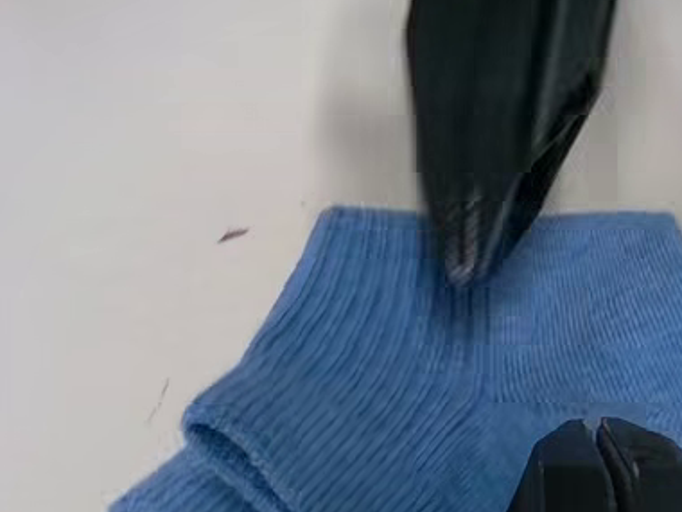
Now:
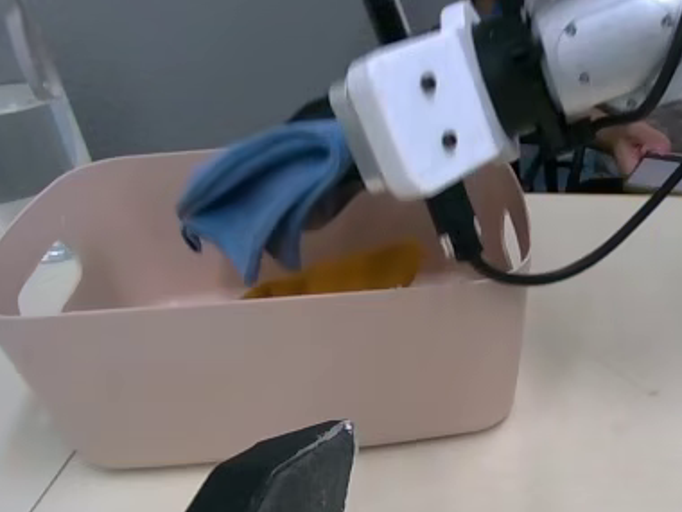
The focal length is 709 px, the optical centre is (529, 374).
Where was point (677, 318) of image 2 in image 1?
out of view
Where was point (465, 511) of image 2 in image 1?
out of view
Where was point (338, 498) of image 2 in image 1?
on the gripper
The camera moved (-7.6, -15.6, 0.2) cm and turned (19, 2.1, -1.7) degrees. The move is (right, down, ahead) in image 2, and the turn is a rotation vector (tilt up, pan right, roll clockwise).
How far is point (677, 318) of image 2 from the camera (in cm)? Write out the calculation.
In image 1: out of view, so can't triangulate
Depth by eye ≈ 46.1 cm
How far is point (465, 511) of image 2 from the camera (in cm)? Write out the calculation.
In image 1: out of view, so can't triangulate
Depth by eye ≈ 33.7 cm
